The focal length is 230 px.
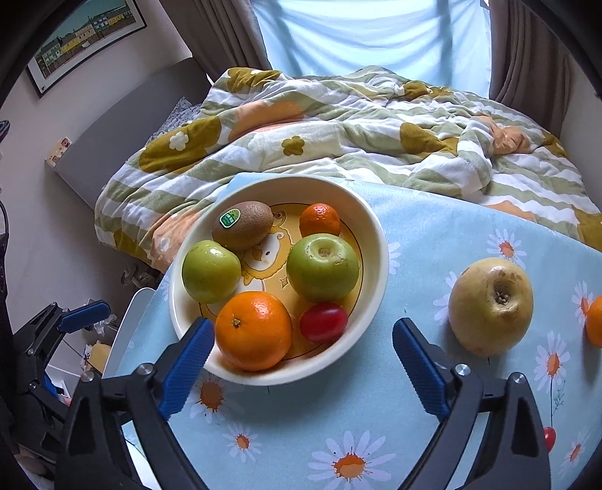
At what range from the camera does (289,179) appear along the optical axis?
23.0 centimetres

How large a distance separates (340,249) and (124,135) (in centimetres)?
123.7

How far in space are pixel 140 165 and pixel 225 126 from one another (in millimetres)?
349

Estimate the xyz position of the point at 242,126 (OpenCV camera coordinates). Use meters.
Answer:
(-0.195, -0.435, 0.665)

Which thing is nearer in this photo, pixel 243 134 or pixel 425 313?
pixel 425 313

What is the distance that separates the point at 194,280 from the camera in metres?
0.172

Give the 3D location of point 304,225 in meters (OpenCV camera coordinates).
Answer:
(0.003, -0.027, 0.193)

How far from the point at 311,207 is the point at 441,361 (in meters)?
0.153

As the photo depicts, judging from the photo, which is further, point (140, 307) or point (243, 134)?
point (243, 134)

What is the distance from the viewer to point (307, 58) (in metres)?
1.003

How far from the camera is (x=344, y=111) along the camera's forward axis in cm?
64.7

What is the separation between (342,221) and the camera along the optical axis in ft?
0.707

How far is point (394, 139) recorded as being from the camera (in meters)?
0.511

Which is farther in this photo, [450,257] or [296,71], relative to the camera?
[296,71]

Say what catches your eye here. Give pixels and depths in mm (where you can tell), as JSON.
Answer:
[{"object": "small red tomato", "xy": [549, 439]}, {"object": "yellow pear", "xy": [491, 306], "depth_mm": 104}, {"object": "rumpled flowered blanket", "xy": [339, 121]}, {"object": "kiwi", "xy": [243, 225], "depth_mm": 206}, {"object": "cream bowl", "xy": [376, 230], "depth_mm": 172}, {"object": "small tangerine", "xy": [320, 219], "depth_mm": 186}]

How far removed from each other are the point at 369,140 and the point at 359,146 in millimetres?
32

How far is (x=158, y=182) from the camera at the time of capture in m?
0.660

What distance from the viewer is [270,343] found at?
0.139 meters
